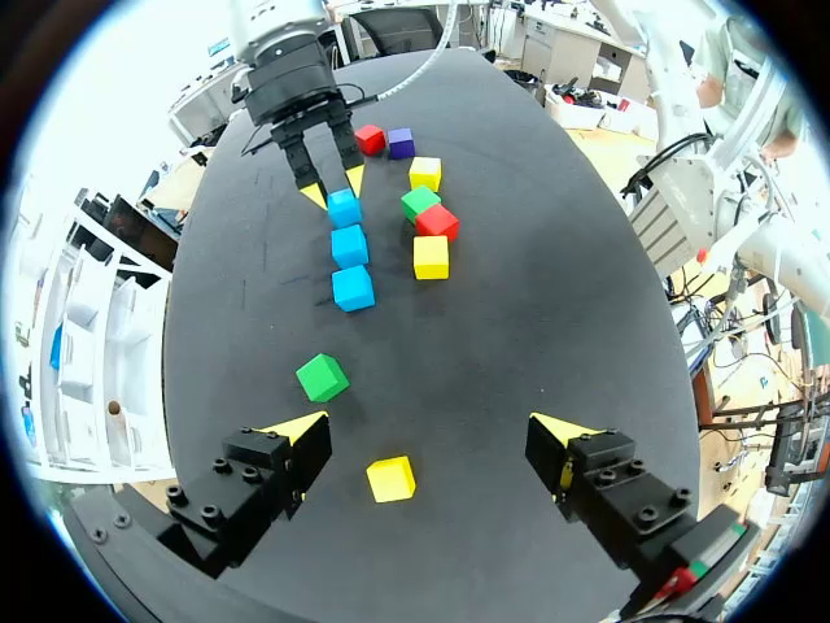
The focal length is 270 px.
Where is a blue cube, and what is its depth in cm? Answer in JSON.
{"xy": [353, 282], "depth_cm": 23.4}
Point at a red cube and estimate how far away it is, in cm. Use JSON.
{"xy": [436, 221], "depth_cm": 24.7}
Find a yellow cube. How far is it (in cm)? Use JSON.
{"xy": [391, 474], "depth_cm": 18.5}
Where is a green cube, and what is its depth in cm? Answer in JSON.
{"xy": [320, 377], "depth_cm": 21.1}
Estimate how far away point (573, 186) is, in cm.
29.0
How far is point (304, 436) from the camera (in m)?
0.083
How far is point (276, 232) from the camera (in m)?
0.297
